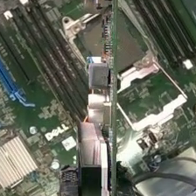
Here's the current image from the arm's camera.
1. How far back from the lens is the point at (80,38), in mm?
Somewhere near 369 millimetres.
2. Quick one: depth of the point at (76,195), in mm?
The depth is 128 millimetres.
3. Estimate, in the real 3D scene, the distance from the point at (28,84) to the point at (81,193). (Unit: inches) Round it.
10 inches or so.
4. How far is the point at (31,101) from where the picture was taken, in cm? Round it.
It's roughly 37 centimetres from the lens.
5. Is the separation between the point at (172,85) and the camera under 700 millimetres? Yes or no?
yes
